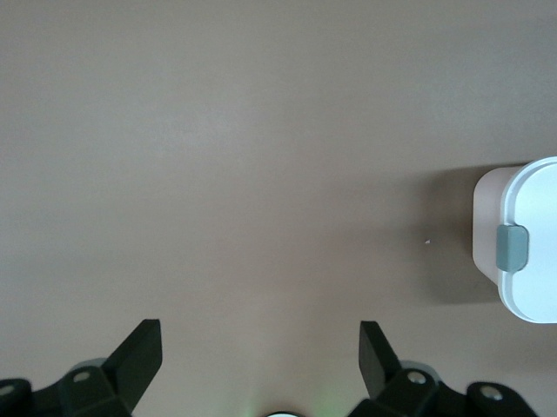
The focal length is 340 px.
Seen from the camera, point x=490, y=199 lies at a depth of 50 cm.
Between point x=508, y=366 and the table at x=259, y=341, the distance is 48 cm.
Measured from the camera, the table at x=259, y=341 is 66 cm away.
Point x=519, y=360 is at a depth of 64 cm.
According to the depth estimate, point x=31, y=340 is 68 cm from the camera.
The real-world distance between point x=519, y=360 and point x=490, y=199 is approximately 37 cm.
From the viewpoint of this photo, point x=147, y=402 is 70 cm away.
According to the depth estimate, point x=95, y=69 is 58 cm from the camera.
